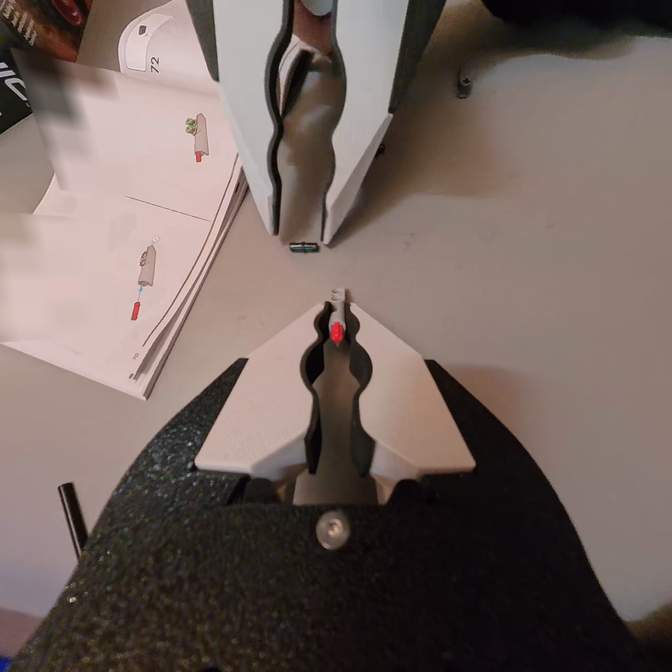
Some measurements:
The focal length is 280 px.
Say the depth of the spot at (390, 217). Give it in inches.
approximately 6.5 inches
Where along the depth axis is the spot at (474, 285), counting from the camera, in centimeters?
approximately 15.2 centimeters
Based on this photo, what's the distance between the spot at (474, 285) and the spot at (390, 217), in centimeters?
approximately 6.2 centimeters
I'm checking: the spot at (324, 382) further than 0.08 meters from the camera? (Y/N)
Y
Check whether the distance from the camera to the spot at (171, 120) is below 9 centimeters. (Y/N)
N
